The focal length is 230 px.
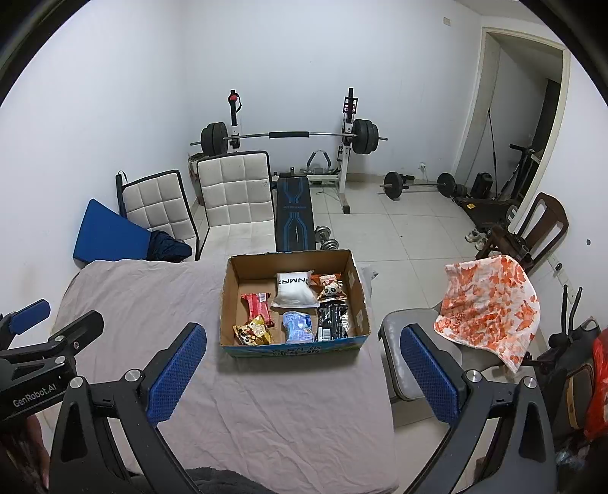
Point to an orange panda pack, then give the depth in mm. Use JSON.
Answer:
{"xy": [329, 287], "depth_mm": 612}

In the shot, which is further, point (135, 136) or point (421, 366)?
point (135, 136)

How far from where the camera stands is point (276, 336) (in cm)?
57.5

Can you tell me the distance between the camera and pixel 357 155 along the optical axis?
224.5 centimetres

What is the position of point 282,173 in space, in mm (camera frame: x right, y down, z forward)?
(-207, -825, 2188)

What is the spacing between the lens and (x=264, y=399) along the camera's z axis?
1.527ft

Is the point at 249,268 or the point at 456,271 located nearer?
the point at 249,268

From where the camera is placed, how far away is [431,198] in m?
2.351

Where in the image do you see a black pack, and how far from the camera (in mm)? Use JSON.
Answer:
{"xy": [332, 321], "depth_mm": 579}

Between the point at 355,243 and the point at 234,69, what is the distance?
6.073ft

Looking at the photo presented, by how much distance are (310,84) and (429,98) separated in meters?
1.216

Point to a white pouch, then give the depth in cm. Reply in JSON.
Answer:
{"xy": [295, 289], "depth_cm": 60.7}

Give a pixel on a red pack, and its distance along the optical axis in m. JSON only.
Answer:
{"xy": [258, 304], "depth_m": 0.601}

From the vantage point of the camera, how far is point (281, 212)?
5.977ft

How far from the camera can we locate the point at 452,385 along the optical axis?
0.207 feet

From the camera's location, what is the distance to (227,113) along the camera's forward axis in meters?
1.775

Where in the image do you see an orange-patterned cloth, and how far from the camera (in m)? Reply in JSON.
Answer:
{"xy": [490, 300], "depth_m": 0.684}

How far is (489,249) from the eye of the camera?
1.578 meters

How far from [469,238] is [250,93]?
8.006 feet

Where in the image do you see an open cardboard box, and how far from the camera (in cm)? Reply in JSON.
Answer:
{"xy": [231, 300], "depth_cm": 59.1}

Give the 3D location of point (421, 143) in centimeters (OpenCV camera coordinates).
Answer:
(129.0, -125.2, 211.3)

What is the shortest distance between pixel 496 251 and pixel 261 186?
2.120m

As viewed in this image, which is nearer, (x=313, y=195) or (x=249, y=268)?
(x=249, y=268)
